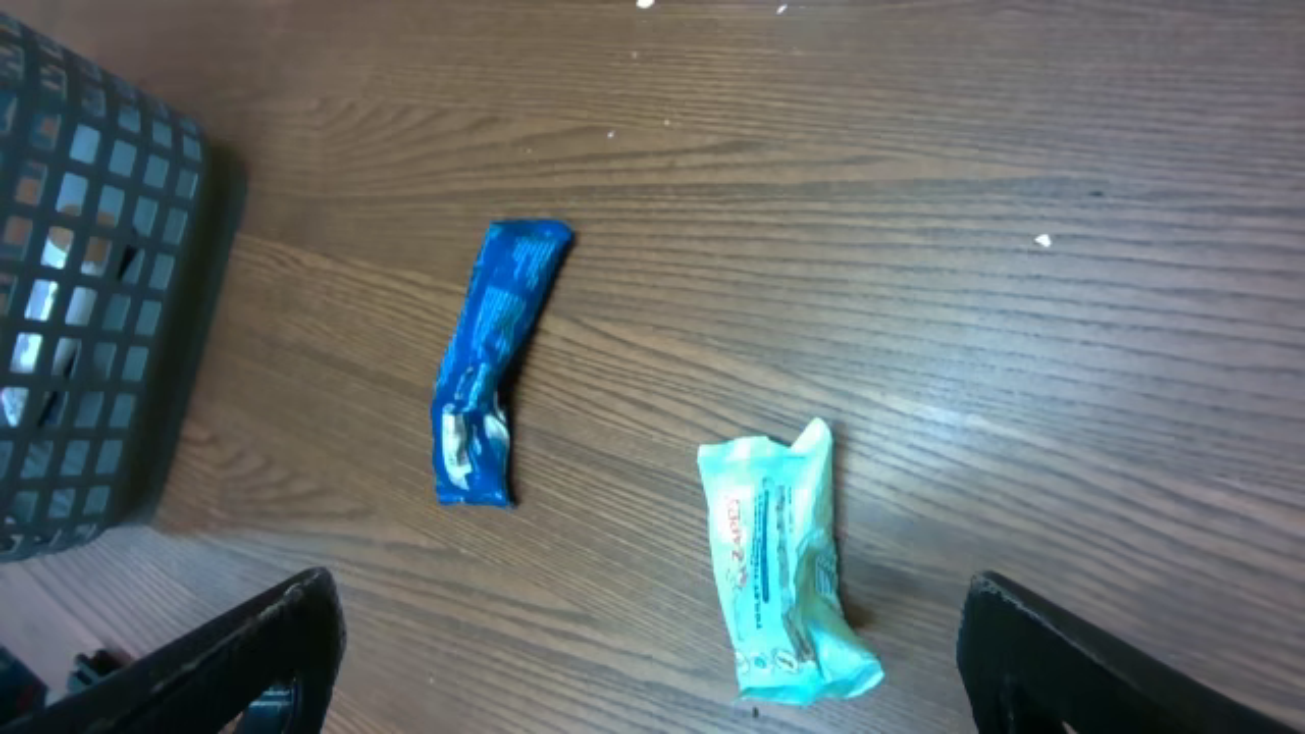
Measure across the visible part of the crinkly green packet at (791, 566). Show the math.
Physical span ≈ 5.8 cm
Edges: (716, 583), (835, 557)
Span in the image = √((835 − 716)² + (583 − 557)²) = 122 px
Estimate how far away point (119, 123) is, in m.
0.452
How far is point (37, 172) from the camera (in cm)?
41.7
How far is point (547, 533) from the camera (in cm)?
39.4
